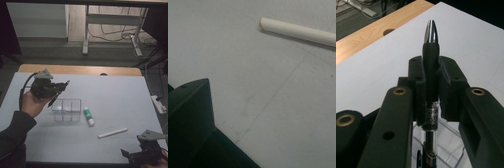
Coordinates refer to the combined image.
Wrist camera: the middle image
how far is it point x=198, y=54 to the white stick at x=333, y=39
In meters, please. Return JSON. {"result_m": 0.145}
depth from camera for the white stick at x=333, y=39
In meters, please. Return JSON. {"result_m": 0.185}
depth from camera for point x=322, y=18
In meters, please. Return JSON. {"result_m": 0.209}
Point x=306, y=61 — depth? In meters, please. Return JSON. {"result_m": 0.195}
What is the true 3D distance from point x=316, y=13 to point x=256, y=37? In meters, please. Return JSON. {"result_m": 0.072}
dist point x=204, y=62 to point x=202, y=166? In meters, please. Return JSON. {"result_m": 0.103}
Estimate depth: point x=202, y=166. In meters, please. Return JSON. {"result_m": 0.186}
